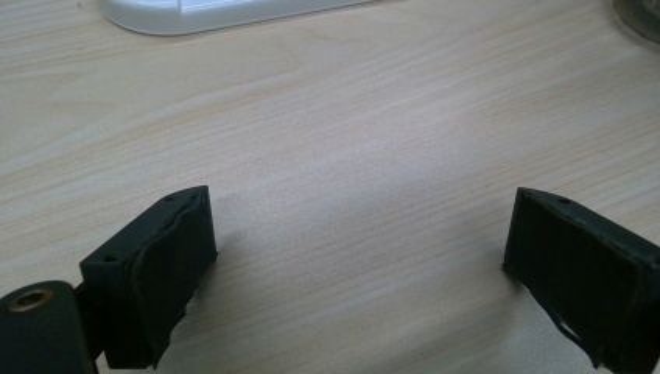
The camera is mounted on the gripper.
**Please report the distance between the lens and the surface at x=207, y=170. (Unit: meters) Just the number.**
0.115

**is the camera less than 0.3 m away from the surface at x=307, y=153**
Yes.

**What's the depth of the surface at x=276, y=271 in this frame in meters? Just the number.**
0.100

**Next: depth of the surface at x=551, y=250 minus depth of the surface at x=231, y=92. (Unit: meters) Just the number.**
-0.056

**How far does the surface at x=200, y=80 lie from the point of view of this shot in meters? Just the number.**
0.134

